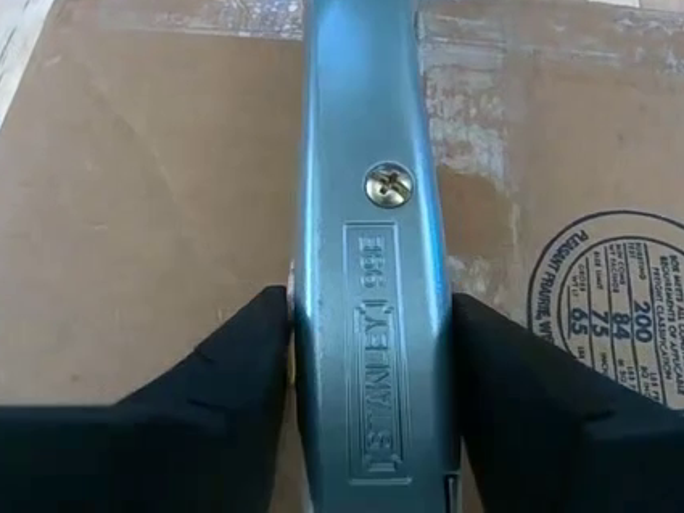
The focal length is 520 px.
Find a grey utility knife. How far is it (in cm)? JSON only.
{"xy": [374, 224], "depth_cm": 9.8}
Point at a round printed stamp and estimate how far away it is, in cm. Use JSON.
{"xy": [651, 312], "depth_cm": 11.0}
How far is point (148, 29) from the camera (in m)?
0.135
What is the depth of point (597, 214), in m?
0.117
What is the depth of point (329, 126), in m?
0.107
